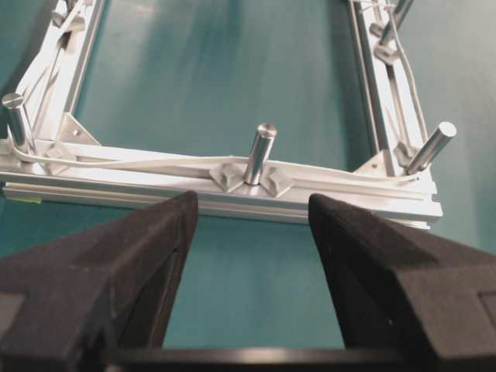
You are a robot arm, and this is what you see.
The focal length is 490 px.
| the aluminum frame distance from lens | 35.7 centimetres |
